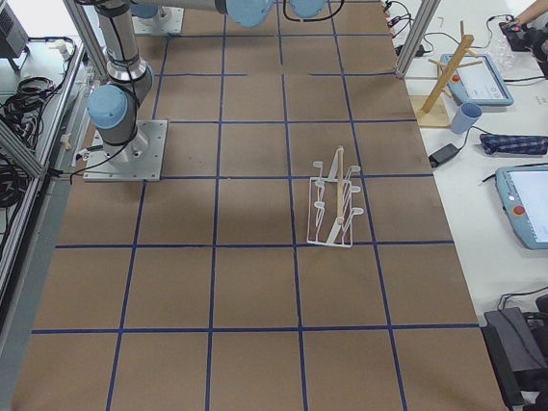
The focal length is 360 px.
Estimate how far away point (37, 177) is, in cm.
195.9
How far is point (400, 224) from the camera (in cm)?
109.0
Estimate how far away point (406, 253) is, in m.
1.043
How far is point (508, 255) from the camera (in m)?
1.118
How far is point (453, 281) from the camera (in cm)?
100.3
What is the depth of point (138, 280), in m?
1.011
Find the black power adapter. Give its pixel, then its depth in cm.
(450, 150), 130.3 cm
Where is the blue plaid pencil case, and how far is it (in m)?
(492, 143), 1.303 m
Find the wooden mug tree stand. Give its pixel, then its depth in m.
(433, 108), 1.399 m
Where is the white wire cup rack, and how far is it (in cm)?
(330, 202), 112.4 cm
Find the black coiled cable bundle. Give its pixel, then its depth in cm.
(1, 188), 198.5 cm
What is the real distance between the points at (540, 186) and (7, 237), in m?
2.291
